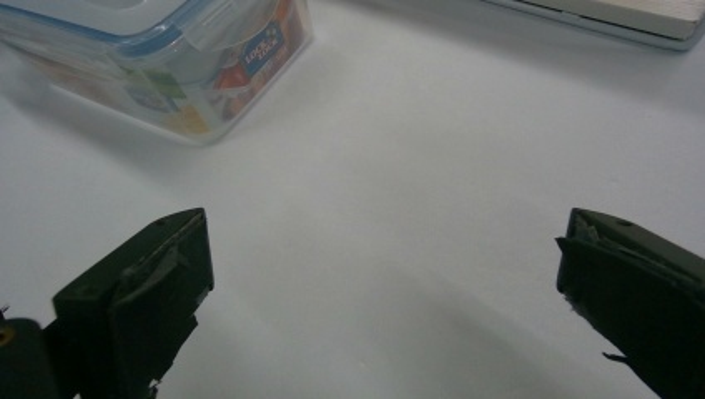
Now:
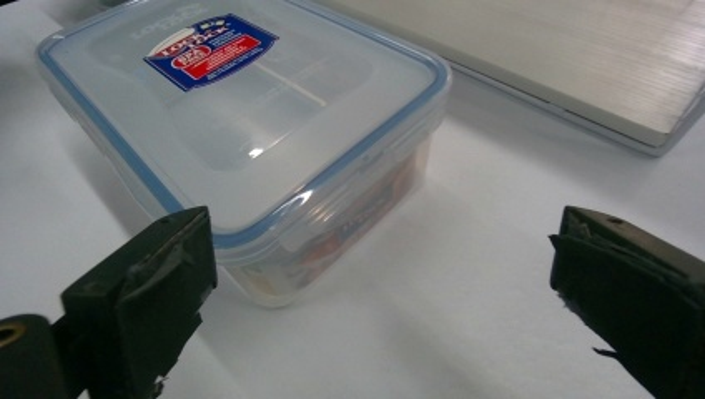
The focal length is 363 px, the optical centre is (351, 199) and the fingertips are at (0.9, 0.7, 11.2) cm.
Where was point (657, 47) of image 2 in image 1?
out of view
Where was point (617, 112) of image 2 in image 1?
[626, 4]
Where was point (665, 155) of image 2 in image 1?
[694, 48]
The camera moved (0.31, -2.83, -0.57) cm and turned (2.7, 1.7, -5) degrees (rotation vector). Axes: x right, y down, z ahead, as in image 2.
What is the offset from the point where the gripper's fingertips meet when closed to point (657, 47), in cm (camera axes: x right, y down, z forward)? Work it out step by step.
Match in image 1: out of view, so can't triangulate
Estimated depth ~ 23.1 cm
Right of the camera ~ 19.7 cm
Down from the camera ~ -9.8 cm
From the fingertips = (right, down, depth) - fingertips = (19.7, -9.8, 23.1) - (0.9, 0.7, 11.2) = (18.8, -10.5, 11.9) cm
Between the fingers? no
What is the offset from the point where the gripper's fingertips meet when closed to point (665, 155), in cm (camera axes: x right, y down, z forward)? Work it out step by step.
Match in image 1: (694, 48)
Lens distortion: small
With the camera's turn undone = (694, 48) rotated by (-2.7, -1.7, 5) degrees = (679, 100)
Parallax in y = 100 - 155 = -55 px
Pixels from centre = 100 - 199 = -99 px
Depth = (focal length * move down - pixels from centre * move ahead) / parallax = (363 * (-2.83) - (-99) * (-0.57)) / (-55) = (-1027.29 - 56.43) / (-55) = -1083.72 / (-55) = 19.7 cm
Right of the camera ~ 17.2 cm
Down from the camera ~ -2.4 cm
From the fingertips = (right, down, depth) - fingertips = (17.2, -2.4, 19.7) - (0.9, 0.7, 11.2) = (16.3, -3.1, 8.5) cm
Between the fingers? no
